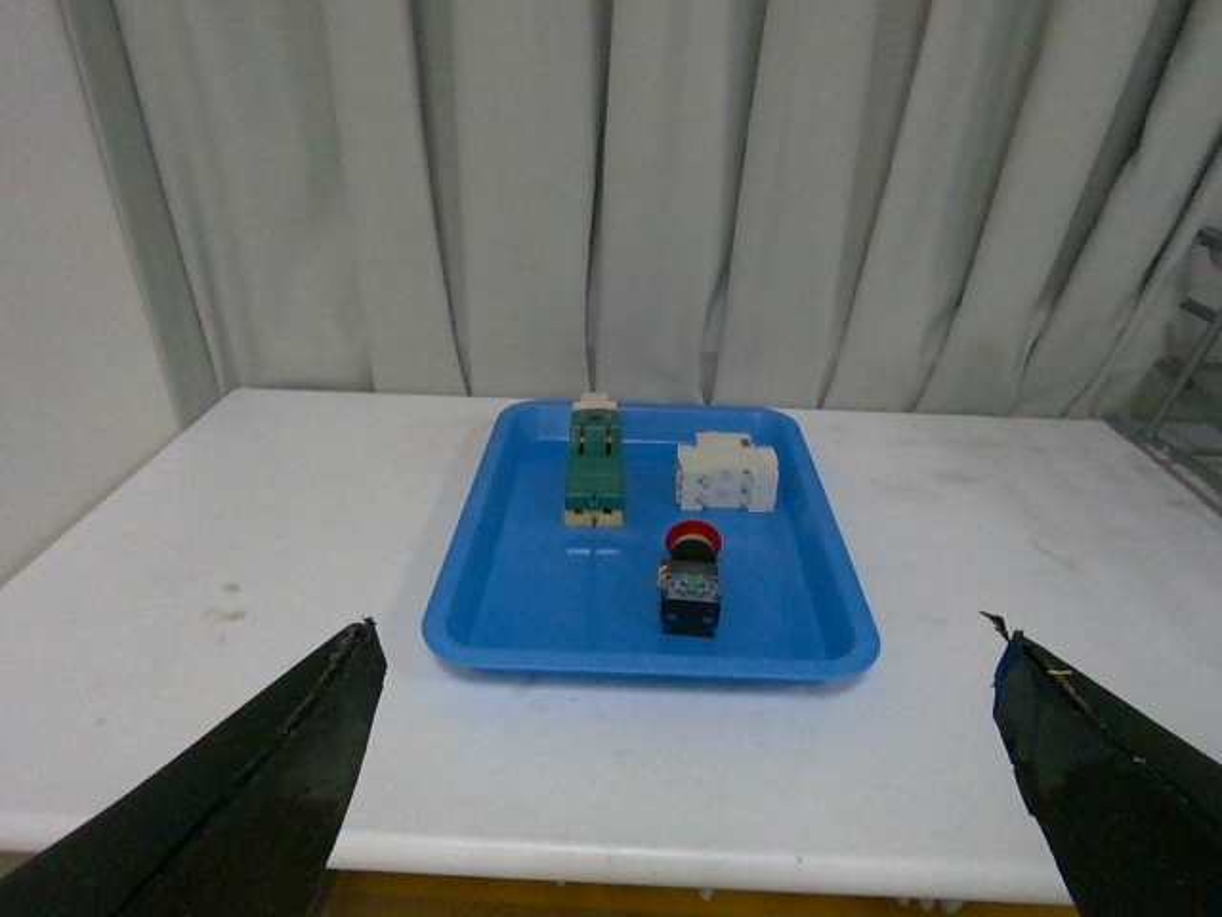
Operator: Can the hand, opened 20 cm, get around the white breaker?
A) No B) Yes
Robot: B)
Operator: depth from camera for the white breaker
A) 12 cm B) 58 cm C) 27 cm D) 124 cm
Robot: B)
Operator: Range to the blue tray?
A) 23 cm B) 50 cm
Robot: B)
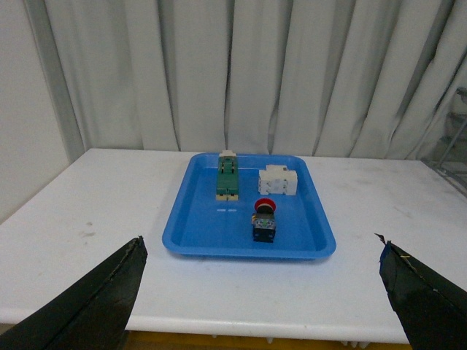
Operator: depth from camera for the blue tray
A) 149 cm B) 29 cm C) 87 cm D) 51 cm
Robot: D)
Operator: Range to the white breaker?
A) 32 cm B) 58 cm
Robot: B)
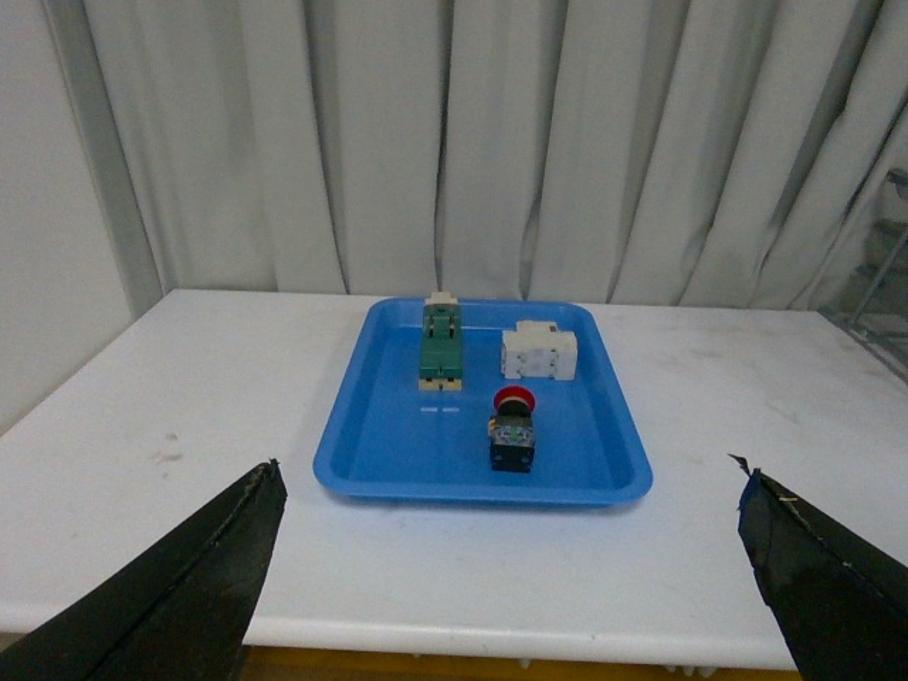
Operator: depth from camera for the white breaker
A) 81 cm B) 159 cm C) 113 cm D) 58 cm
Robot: D)
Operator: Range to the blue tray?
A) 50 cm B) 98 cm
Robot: A)
